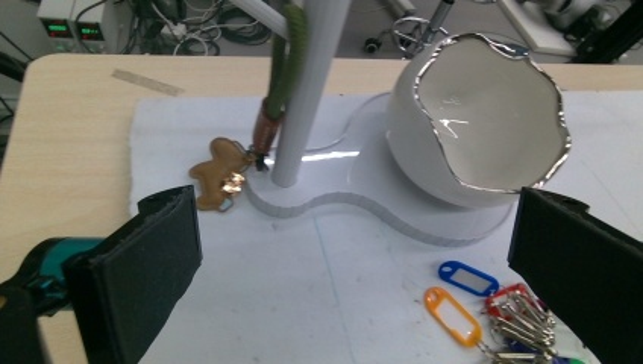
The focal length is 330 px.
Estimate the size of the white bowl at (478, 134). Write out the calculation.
Actual size ~ 13.1 cm
Edges: (409, 63), (542, 185)
Size in pixels = sqrt((542 - 409)**2 + (185 - 63)**2) = 180 px
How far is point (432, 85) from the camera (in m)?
0.28
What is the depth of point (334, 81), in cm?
37.9
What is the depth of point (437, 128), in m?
0.30
